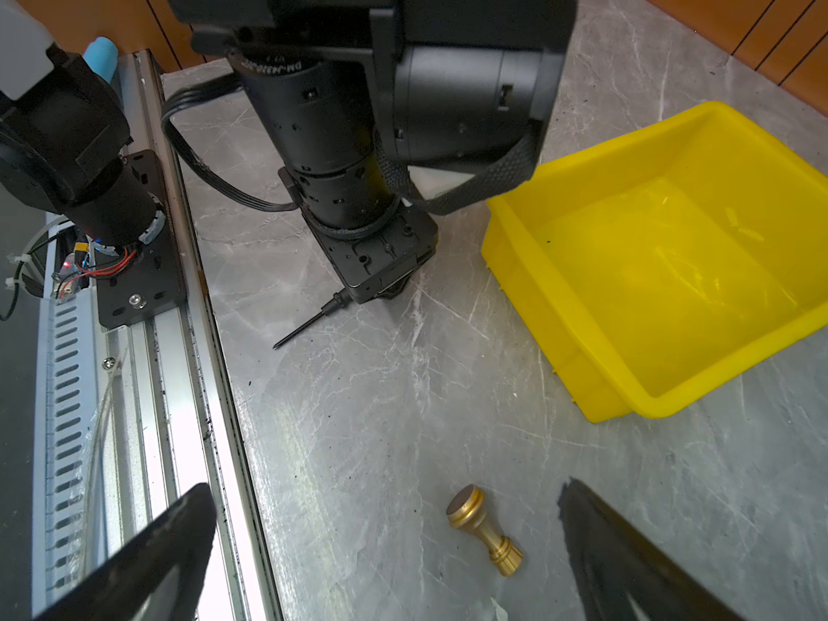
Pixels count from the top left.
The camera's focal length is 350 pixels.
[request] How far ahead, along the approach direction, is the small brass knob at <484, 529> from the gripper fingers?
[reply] Around 70 millimeters
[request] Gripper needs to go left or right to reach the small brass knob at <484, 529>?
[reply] Right
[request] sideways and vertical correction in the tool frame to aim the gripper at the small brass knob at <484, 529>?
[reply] Right by 61 millimeters, down by 128 millimeters
